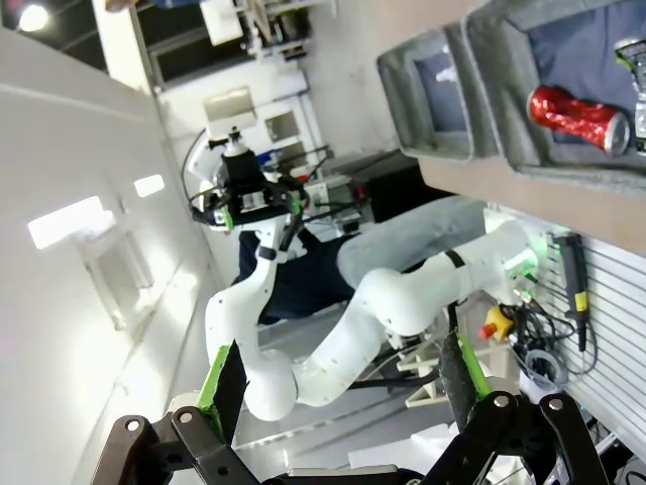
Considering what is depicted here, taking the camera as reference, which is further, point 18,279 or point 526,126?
point 18,279

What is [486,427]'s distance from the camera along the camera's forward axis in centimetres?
8.3

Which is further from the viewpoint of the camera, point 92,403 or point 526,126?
point 92,403

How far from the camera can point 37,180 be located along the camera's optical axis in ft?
6.317

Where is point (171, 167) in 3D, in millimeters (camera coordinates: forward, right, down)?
(5430, -2372, -1330)

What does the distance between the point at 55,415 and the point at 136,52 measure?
553.1cm

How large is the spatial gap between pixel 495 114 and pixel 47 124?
9.867 feet

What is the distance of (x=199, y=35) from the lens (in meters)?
5.206

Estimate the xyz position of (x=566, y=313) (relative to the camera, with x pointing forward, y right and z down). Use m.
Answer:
(0.643, 0.505, 0.128)

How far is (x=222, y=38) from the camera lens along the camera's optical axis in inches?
176.94

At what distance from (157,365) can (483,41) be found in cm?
306.7

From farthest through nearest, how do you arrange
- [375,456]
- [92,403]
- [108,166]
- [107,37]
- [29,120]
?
[107,37] → [108,166] → [29,120] → [92,403] → [375,456]

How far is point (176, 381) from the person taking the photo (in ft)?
9.646

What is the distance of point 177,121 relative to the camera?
18.252 feet

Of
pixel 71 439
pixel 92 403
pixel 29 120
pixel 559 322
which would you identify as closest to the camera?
pixel 559 322

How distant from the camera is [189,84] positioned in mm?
5451

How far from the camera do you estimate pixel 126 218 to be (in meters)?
3.247

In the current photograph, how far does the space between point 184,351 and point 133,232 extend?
1259 mm

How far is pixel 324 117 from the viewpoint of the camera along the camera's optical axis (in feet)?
18.153

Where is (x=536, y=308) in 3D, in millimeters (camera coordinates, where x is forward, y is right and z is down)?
(748, 493, 130)

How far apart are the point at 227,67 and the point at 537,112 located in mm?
6110

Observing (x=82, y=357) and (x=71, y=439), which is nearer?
(x=71, y=439)

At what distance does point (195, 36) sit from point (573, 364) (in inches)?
255.53
